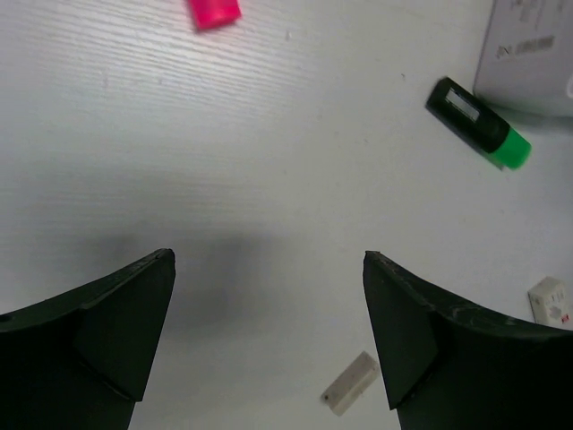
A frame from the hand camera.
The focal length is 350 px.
Query: gripper aperture needed for the white eraser at 363,372? Use inches. Just the number.
Result: 0.9
Query: Tell me which of the white eraser at 363,372 and the pink-ended marker is more distant from the lens.
Result: white eraser
Query: How big is the white eraser at 363,372 along its longest side? Use inches. Just the number.
Result: 2.1
